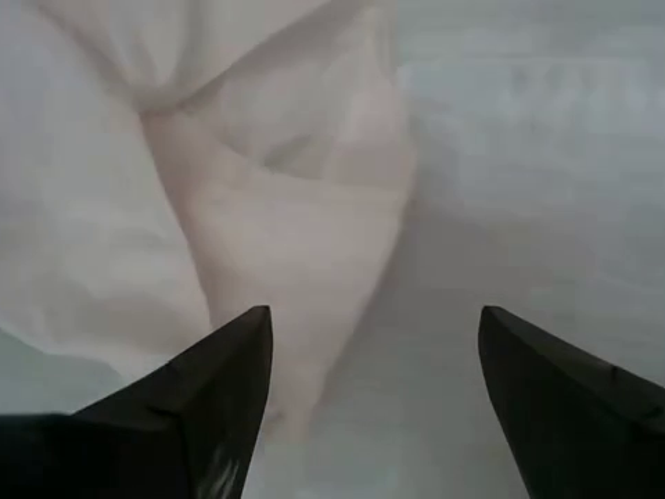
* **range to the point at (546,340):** 0.085 metres
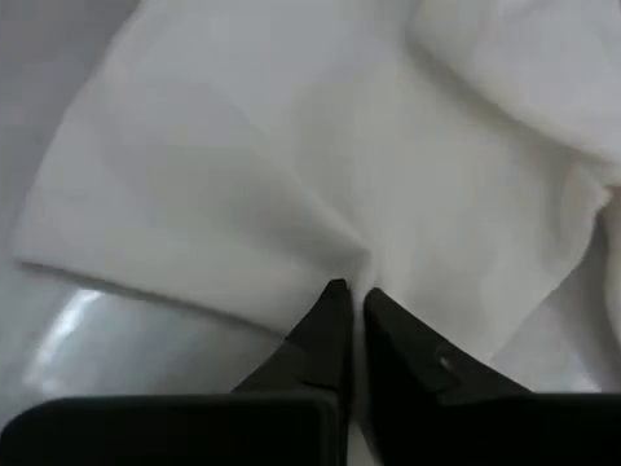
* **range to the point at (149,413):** 0.035 metres
